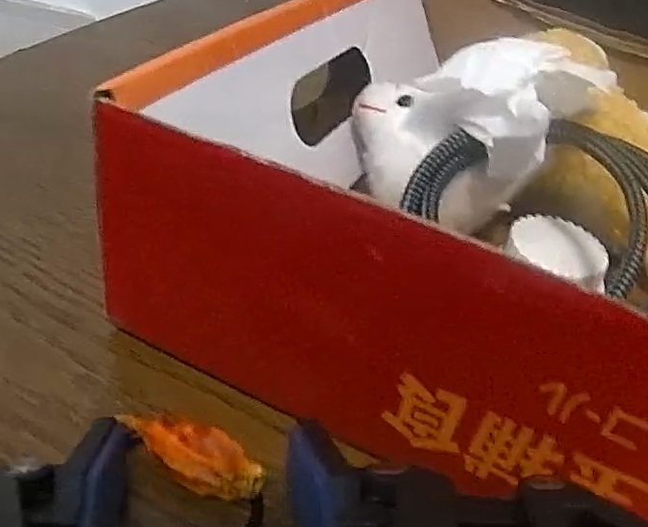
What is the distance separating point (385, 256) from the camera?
14.2cm

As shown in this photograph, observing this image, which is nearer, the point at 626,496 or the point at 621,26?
the point at 626,496

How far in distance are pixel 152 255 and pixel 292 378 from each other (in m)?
0.046

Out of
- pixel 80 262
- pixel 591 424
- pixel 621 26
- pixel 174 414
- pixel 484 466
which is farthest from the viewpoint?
pixel 621 26

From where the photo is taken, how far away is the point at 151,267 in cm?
17.9

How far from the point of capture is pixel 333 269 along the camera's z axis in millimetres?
150

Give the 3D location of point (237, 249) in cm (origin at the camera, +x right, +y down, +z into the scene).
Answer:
(-1.9, -0.3, 16.1)

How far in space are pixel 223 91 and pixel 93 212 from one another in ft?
0.271

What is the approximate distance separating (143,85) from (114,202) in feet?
0.098

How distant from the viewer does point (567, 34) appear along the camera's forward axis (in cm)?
26.8

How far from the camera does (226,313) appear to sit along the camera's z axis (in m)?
0.174

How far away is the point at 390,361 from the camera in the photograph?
0.156 m

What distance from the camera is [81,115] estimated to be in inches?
12.54

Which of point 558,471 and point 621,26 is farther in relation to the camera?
point 621,26

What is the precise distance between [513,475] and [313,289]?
2.45 inches

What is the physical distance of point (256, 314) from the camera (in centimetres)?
16.9

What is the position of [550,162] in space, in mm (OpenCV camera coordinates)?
(83, -36, 252)
